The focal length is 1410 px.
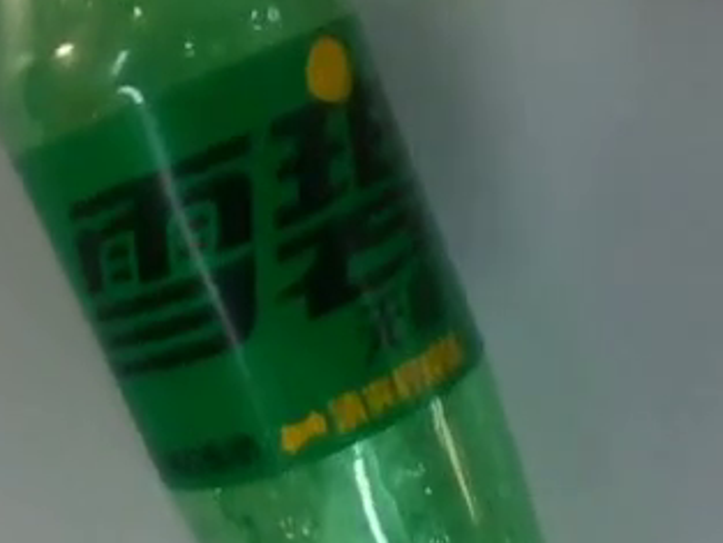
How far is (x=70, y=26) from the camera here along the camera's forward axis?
0.218 m

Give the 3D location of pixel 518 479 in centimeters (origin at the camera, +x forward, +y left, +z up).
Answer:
(28.6, -3.2, -4.2)

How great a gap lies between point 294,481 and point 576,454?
0.277 feet

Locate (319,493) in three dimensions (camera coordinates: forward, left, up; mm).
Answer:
(225, 7, -36)

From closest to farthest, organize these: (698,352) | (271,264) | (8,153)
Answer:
(271,264)
(8,153)
(698,352)

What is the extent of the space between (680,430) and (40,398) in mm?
129

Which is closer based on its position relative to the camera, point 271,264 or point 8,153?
point 271,264

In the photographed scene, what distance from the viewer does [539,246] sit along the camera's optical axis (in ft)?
0.931

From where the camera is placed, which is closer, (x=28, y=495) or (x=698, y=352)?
(x=28, y=495)

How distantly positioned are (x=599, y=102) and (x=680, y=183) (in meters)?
0.023

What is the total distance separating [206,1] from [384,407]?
68 millimetres

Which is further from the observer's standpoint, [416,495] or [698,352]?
[698,352]

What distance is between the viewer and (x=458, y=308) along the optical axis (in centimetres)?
23.7

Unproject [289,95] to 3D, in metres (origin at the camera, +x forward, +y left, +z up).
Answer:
(0.215, 0.011, 0.026)

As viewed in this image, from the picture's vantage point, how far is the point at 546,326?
28.5 centimetres

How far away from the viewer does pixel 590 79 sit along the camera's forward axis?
0.284m

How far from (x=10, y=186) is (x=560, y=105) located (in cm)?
10.7

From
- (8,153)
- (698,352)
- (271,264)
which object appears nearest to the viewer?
(271,264)

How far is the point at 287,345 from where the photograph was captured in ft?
0.711

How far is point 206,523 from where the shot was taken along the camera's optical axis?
0.239m

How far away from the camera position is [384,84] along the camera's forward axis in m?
0.275

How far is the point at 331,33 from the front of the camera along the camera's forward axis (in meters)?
0.222

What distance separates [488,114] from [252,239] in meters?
0.082
